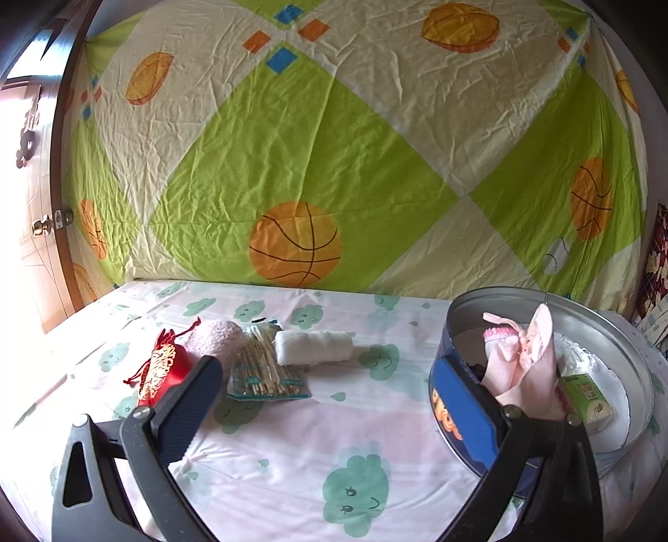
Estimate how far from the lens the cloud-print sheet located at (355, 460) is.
15.5 cm
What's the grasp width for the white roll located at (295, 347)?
3.3 cm
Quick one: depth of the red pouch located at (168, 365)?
18.4 cm
